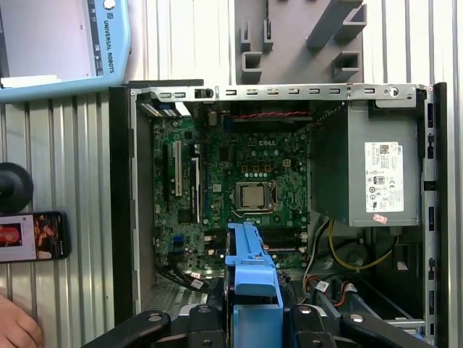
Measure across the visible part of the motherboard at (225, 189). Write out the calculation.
Real size ≈ 24.3 cm
Edges: (154, 191), (306, 188)
Size in pixels = √((306 − 154)² + (191 − 188)²) = 152 px
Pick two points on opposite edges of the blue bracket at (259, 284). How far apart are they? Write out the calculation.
Real size ≈ 2.0 cm
Edges: (234, 287), (278, 283)
Size in pixels = √((278 − 234)² + (287 − 283)²) = 44 px
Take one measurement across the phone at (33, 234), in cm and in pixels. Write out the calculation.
Real size ≈ 7.6 cm
Edges: (32, 213), (35, 260)
Size in pixels = √((35 − 32)² + (260 − 213)²) = 47 px
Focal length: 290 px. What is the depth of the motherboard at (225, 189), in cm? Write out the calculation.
Depth = focal length × real size ÷ size in pixels = 290 × 24.3 ÷ 152 = 46.4 cm
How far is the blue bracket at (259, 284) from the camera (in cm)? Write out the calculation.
Depth = focal length × real size ÷ size in pixels = 290 × 2.0 ÷ 44 = 13.2 cm
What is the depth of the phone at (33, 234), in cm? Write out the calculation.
Depth = focal length × real size ÷ size in pixels = 290 × 7.6 ÷ 47 = 46.9 cm
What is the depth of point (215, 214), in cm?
45.6
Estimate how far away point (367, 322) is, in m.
0.102
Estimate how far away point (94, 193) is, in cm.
47.1
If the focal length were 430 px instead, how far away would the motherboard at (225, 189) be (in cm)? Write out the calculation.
Depth = focal length × real size ÷ size in pixels = 430 × 24.3 ÷ 152 = 68.7 cm
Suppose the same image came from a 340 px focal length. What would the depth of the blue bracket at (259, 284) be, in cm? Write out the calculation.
Depth = focal length × real size ÷ size in pixels = 340 × 2.0 ÷ 44 = 15.5 cm
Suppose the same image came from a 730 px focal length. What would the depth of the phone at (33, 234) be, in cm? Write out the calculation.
Depth = focal length × real size ÷ size in pixels = 730 × 7.6 ÷ 47 = 118.0 cm
